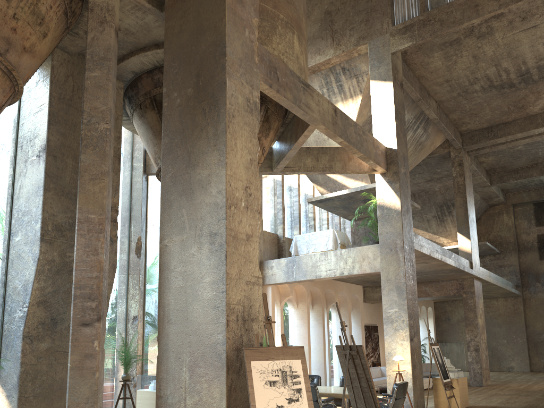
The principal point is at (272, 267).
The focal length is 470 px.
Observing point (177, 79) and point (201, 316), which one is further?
point (177, 79)

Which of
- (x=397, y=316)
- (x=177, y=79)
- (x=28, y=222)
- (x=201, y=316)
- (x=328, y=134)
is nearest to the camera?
(x=201, y=316)

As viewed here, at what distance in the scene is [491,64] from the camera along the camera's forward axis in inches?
524

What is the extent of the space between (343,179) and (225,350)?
36.3ft

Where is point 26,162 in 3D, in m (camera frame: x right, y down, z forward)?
(-3.96, -1.68, 7.53)

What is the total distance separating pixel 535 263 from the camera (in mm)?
24146

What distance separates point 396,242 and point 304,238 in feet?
11.4

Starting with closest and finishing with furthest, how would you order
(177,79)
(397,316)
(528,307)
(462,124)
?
(177,79) < (397,316) < (462,124) < (528,307)

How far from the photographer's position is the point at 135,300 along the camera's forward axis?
10606 millimetres

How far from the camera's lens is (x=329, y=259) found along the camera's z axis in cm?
1257

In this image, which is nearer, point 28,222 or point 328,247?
point 28,222

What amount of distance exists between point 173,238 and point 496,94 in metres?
13.7

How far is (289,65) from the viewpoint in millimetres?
8352

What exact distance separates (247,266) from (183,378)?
1.41 meters

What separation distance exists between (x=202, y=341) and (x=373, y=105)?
29.9ft

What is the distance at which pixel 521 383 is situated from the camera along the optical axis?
17.5 m

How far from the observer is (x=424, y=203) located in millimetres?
23227

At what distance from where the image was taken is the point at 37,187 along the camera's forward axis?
23.6 ft

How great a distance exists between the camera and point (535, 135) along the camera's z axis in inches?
664

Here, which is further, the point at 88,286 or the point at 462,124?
the point at 462,124

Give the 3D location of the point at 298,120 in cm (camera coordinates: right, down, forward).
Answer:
(54, -302, 960)

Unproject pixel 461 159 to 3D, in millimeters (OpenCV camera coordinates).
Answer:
(7167, -4088, 17668)

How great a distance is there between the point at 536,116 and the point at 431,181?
562cm
